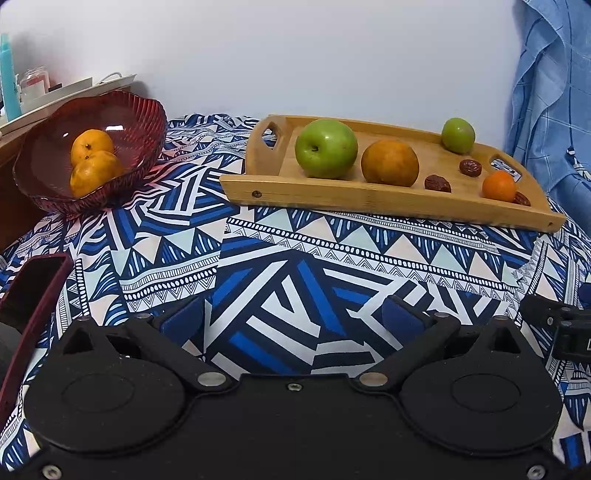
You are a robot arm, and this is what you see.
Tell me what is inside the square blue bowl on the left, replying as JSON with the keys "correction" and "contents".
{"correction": "The bowl on the left is round and dark red, not square and blue.", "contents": "two yellow-orange fruits"}
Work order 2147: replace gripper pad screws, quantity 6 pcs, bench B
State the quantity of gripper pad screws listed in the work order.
6 pcs
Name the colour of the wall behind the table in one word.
White
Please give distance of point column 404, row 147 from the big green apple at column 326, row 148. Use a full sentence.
The segment joining point column 404, row 147 and the big green apple at column 326, row 148 has a length of 0.066 metres.
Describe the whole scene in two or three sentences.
A table covered with a blue, white and black geometric cloth stands against a plain wall, holding a wooden tray and a glass bowl with fruit-like items in them. Black robotic gripper parts fill the bottom of the view, and a phone-like object lies at the left edge. Light blue fabric hangs at the upper right.
